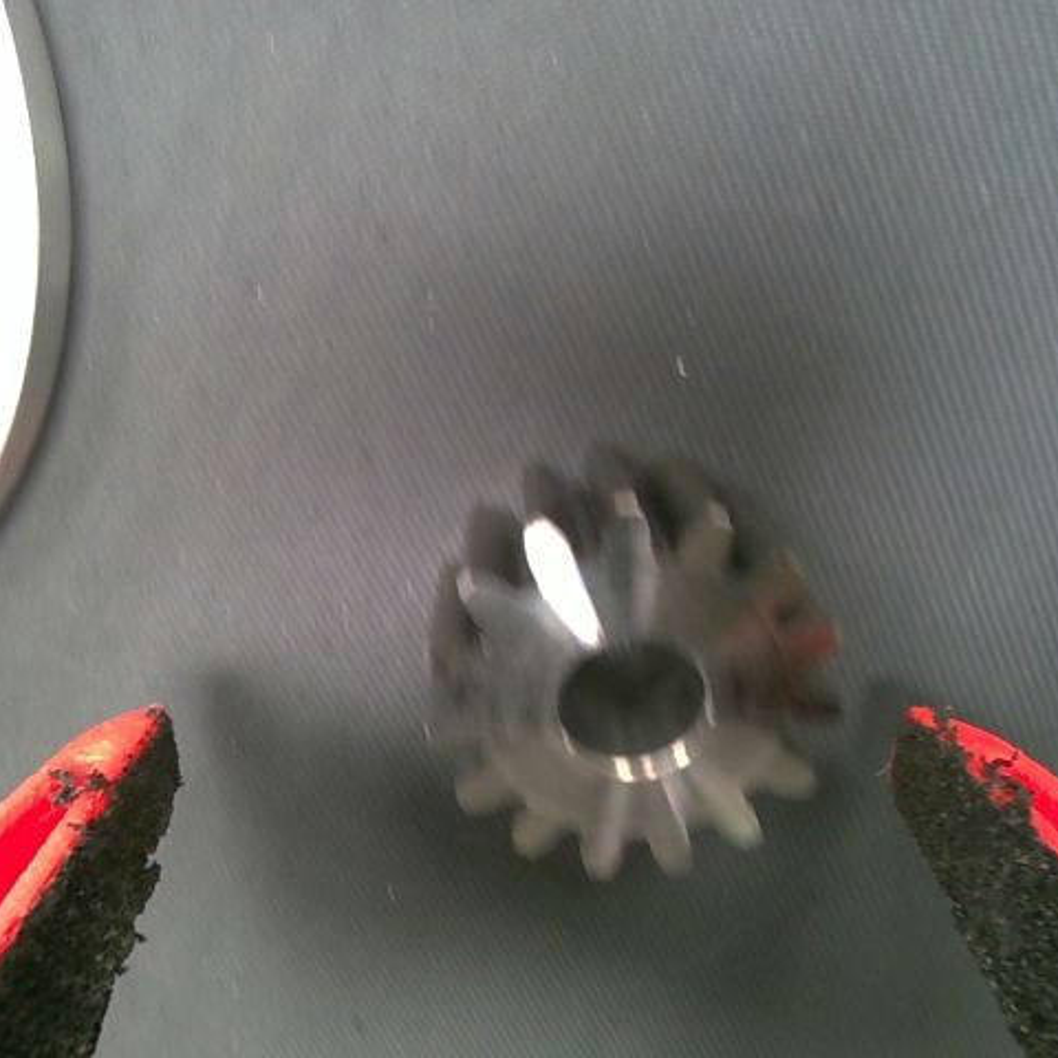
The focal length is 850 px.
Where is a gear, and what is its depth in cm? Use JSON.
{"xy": [629, 651], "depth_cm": 8.3}
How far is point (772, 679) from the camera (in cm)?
8.4
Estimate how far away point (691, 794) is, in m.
0.087
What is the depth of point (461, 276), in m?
0.096
